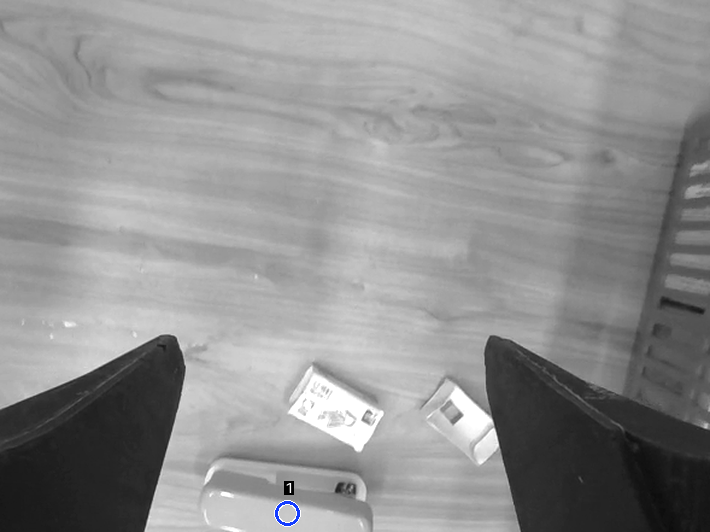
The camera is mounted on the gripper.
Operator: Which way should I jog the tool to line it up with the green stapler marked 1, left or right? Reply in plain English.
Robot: The answer is left.
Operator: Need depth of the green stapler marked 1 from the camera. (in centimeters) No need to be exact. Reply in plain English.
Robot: That's 30 cm.
